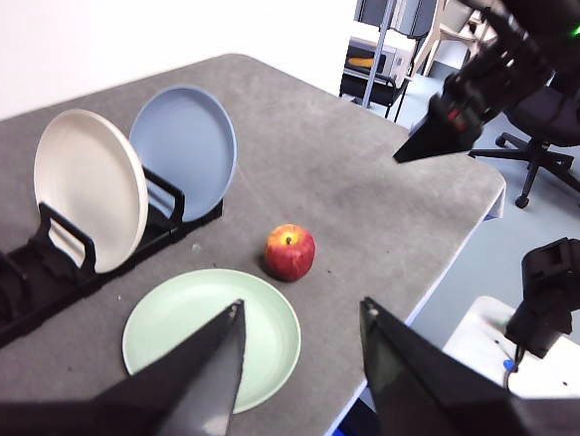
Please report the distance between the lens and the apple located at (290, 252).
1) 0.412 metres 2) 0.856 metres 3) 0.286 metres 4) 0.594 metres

4

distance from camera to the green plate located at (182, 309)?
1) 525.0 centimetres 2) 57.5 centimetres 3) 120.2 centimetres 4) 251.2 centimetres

2

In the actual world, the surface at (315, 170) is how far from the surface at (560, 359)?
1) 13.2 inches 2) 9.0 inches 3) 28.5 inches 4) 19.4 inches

4

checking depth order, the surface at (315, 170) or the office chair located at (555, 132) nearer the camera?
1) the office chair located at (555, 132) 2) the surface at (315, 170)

2

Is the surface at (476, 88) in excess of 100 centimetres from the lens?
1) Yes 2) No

2

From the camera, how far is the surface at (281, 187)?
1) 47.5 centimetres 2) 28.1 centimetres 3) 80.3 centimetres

3

